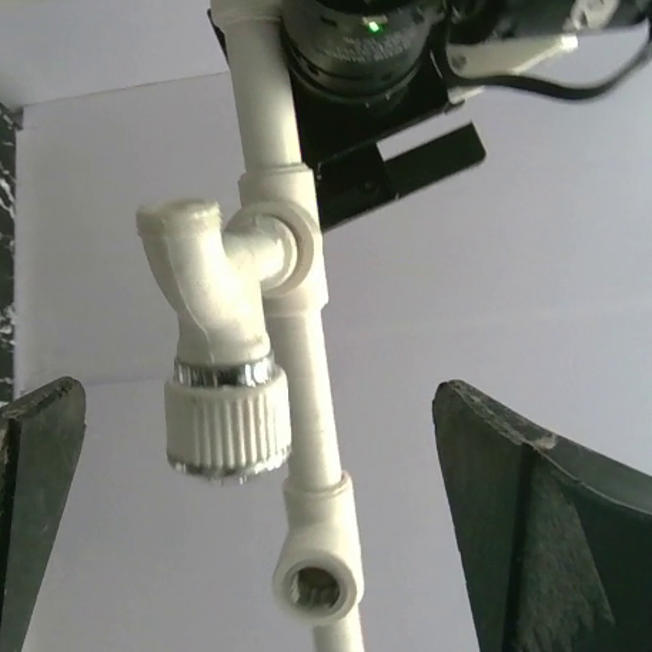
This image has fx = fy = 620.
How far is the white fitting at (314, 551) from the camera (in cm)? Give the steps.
Real size ≈ 3.6 cm
Edge pixels: (282, 555), (359, 547)
Size in the image = √((359 − 282)² + (555 − 547)²) = 77 px
Distance from the camera = focal length × real size ÷ size in the image = 620 × 3.6 ÷ 77 = 29.0 cm
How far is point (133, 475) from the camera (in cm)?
72.5
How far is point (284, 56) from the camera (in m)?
0.253
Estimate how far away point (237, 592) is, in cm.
68.9
